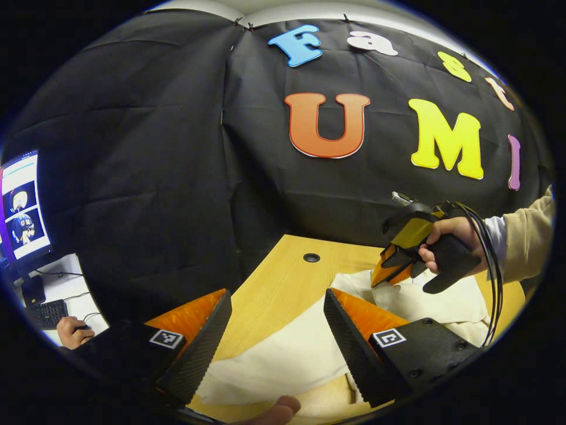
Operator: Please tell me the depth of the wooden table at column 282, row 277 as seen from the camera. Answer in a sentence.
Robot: In this image, the depth of the wooden table at column 282, row 277 is roughly 44.5 centimetres.
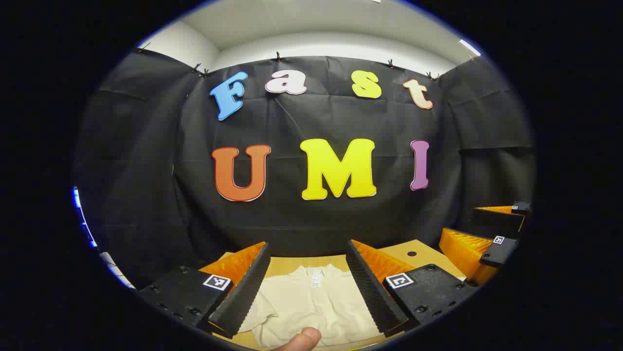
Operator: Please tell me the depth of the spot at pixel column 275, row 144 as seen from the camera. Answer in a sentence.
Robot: In this image, the depth of the spot at pixel column 275, row 144 is roughly 67.2 centimetres.
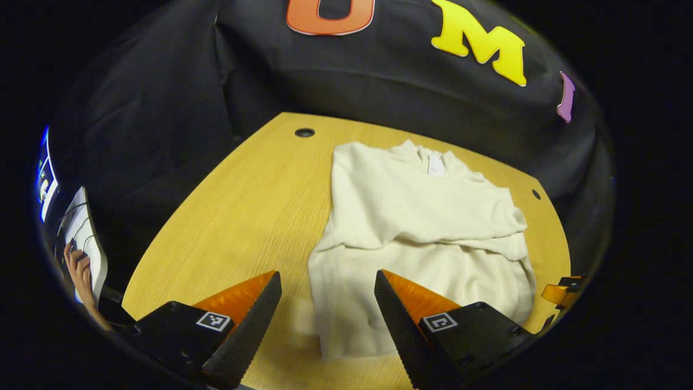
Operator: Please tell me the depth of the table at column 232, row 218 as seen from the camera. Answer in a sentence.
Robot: In this image, the depth of the table at column 232, row 218 is roughly 29.4 centimetres.
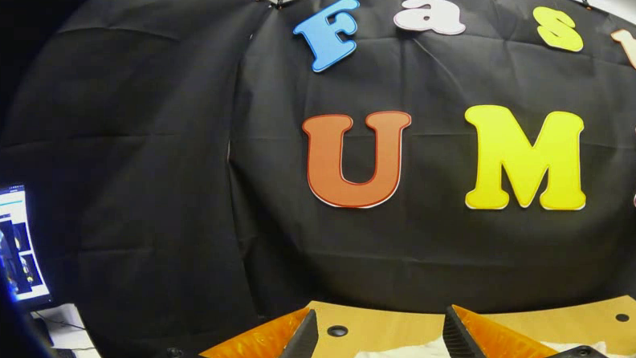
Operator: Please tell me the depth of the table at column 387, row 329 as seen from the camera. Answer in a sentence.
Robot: In this image, the depth of the table at column 387, row 329 is roughly 49.5 centimetres.
